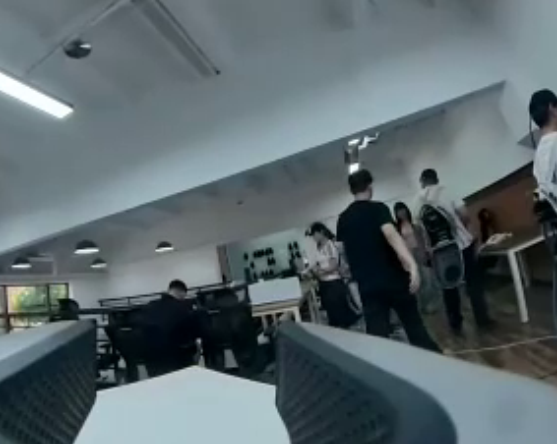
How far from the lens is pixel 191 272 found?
200.27 inches

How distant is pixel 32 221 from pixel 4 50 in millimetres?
2691

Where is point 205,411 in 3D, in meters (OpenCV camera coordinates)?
(-0.068, 0.211, 0.299)

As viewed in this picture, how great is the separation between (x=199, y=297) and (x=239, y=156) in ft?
4.794

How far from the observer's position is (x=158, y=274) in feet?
16.582

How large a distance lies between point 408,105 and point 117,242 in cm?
479.8

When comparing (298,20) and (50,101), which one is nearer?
(50,101)

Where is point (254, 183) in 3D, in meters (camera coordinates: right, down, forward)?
(-0.404, -0.679, 5.295)

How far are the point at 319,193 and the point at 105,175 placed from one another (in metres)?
3.458

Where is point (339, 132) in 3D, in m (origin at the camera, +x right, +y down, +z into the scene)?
(0.589, -0.812, 2.756)

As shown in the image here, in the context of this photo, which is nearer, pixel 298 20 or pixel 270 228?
pixel 298 20

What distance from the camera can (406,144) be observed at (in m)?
5.192

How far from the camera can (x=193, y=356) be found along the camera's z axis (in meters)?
2.505

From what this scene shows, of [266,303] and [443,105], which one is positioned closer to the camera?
[443,105]

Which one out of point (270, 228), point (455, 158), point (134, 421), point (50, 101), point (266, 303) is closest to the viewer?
point (134, 421)

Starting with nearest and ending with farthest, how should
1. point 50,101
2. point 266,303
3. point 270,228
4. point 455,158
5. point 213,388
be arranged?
point 213,388
point 50,101
point 266,303
point 455,158
point 270,228

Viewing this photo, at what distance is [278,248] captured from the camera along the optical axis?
17.161 ft

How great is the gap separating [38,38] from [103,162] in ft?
5.787

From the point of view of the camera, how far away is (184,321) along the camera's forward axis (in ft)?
7.749

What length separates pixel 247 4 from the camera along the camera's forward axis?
2.349m

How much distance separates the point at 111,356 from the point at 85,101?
308.3 centimetres

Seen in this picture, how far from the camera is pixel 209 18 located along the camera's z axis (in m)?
2.350

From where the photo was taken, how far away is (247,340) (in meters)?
2.258
